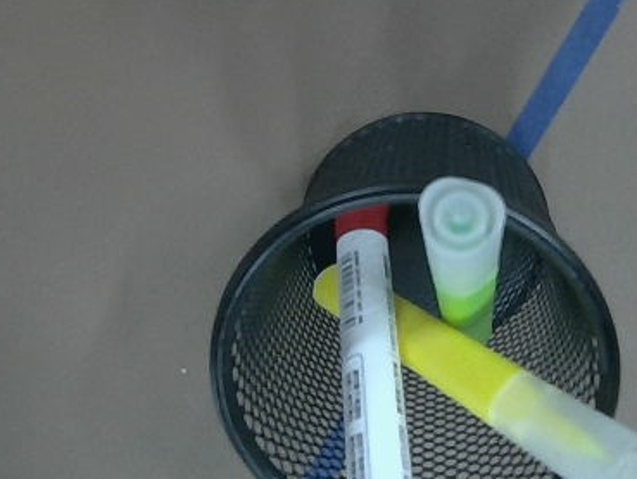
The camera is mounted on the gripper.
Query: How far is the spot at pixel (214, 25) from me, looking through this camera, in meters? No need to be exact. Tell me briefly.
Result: Somewhere near 0.25 m.
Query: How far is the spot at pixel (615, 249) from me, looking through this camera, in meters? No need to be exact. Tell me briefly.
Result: Somewhere near 0.26 m.
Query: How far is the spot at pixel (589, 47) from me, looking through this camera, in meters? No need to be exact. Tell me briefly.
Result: Somewhere near 0.24 m.
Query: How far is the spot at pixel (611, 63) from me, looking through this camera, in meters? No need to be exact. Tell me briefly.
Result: Somewhere near 0.24 m.
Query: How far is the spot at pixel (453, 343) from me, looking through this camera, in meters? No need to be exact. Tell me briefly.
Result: Somewhere near 0.20 m.
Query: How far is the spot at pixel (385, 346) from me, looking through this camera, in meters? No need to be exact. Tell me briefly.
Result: Somewhere near 0.20 m.
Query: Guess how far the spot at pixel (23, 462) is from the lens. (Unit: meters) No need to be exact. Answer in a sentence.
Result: The camera is 0.32 m from the spot at pixel (23, 462).
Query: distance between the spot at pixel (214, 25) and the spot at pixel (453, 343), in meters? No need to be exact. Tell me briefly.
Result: Close to 0.13 m.
